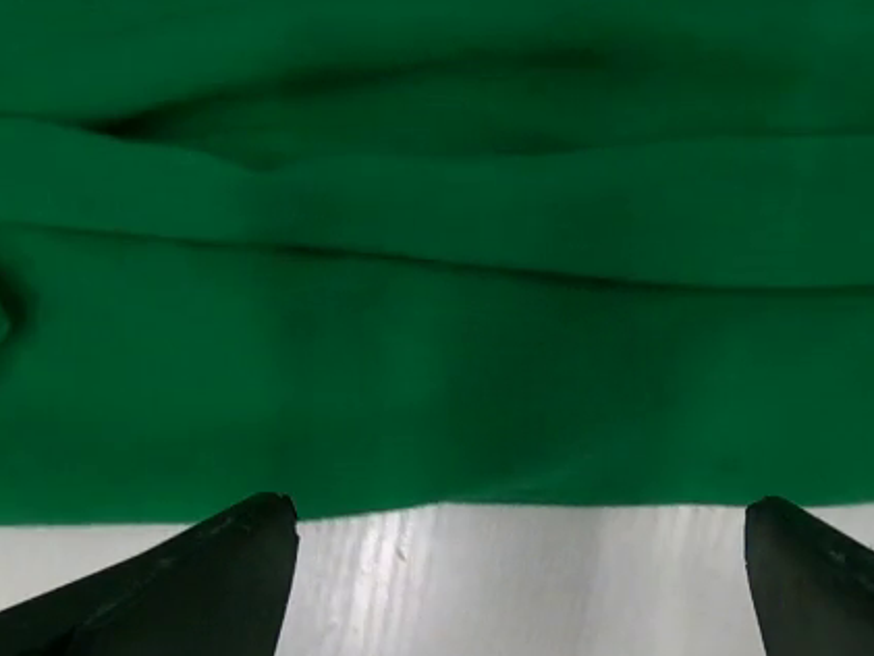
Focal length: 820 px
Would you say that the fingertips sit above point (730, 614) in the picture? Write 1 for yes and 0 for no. 1
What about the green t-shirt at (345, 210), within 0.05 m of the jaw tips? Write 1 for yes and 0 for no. 0
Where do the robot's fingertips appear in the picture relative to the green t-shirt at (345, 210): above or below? below
